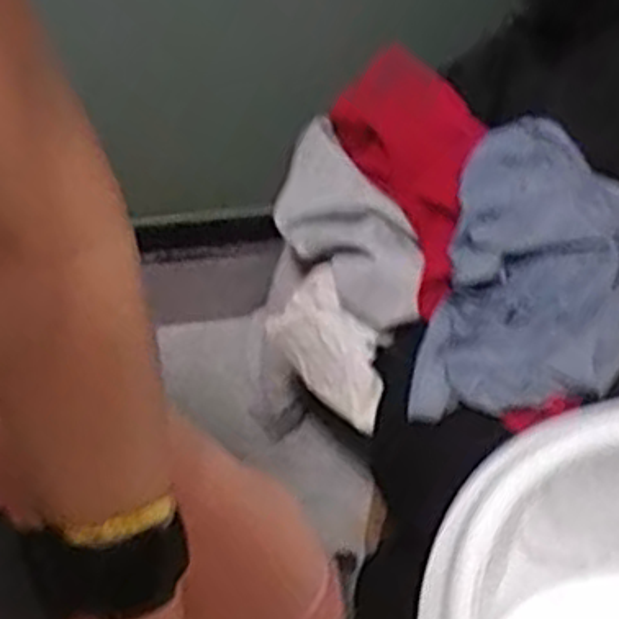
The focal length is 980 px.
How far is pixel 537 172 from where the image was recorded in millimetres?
743

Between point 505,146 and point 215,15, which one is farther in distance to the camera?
point 215,15

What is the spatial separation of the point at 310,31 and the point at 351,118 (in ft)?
0.460

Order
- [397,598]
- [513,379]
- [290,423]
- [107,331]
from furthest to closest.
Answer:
[290,423], [397,598], [513,379], [107,331]

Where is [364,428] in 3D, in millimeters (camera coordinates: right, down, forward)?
(43, 93, 764)

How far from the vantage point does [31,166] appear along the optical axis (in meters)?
0.325

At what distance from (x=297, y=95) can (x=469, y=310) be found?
0.349 meters

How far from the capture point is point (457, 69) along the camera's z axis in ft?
2.872

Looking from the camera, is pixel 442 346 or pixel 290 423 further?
pixel 290 423

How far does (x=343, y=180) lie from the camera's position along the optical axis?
829 millimetres

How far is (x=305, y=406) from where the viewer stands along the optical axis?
1.065m

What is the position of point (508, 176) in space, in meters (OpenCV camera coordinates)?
(0.150, -0.100, 0.743)

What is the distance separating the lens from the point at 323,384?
0.810 m

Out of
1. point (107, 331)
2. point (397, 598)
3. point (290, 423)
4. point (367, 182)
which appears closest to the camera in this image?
point (107, 331)

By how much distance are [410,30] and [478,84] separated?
0.264 feet

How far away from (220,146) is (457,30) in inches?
11.88

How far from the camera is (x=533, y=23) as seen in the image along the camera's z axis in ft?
2.650

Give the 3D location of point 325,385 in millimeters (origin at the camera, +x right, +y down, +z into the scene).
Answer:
(13, 63, 809)

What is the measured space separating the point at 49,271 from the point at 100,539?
0.119 m

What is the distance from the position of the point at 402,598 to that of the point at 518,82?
1.574ft

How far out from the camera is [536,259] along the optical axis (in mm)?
723

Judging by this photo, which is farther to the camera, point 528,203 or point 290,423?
point 290,423

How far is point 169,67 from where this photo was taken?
103.6 centimetres
